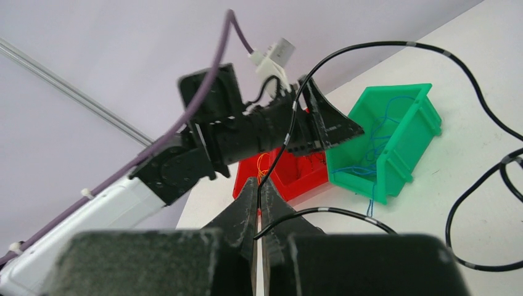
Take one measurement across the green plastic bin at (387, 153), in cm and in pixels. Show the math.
True size ≈ 18.8 cm
Edges: (353, 191), (418, 84)
Size in pixels = sqrt((418 - 353)^2 + (191 - 84)^2) = 125 px
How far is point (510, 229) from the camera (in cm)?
28.5
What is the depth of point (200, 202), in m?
0.912
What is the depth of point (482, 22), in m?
0.487
